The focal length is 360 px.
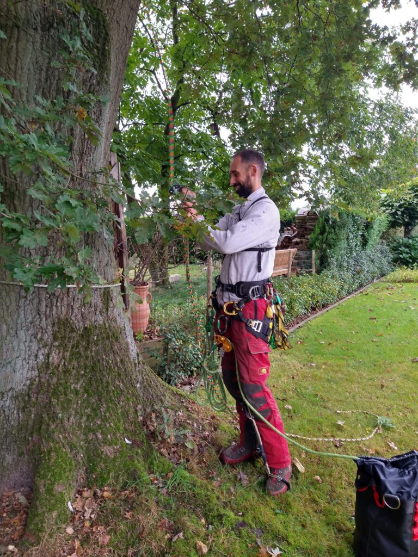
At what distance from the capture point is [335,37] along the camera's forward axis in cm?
357

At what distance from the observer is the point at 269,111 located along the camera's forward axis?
405cm

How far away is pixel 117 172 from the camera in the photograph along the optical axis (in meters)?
3.04

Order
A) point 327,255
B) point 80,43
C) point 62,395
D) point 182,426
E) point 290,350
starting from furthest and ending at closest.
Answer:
point 327,255 > point 290,350 > point 182,426 > point 62,395 > point 80,43

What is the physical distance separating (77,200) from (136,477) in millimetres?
1785

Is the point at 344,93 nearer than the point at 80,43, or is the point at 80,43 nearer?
the point at 80,43

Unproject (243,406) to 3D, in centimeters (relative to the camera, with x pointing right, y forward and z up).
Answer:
(25, 265, -95)

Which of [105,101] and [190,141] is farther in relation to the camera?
[190,141]

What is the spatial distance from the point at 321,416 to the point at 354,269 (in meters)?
9.42

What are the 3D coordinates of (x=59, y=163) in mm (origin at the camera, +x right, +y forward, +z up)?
(-575, 1372, 440)

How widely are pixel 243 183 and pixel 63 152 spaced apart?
4.92ft

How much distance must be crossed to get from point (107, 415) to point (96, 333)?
55cm

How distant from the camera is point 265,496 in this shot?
249cm

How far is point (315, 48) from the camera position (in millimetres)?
3752

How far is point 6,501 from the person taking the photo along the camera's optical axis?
6.73 ft

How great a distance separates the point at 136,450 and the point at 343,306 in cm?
774

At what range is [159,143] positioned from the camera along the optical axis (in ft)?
18.6

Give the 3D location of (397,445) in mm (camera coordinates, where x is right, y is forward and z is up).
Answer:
(1719, 3260, -1520)

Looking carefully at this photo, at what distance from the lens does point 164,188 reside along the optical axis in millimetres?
5262

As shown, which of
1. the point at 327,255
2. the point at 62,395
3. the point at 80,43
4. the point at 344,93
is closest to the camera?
the point at 80,43

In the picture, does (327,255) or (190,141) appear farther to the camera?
(327,255)

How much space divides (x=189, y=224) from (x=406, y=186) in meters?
12.4

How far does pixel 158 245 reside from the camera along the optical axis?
4.29m
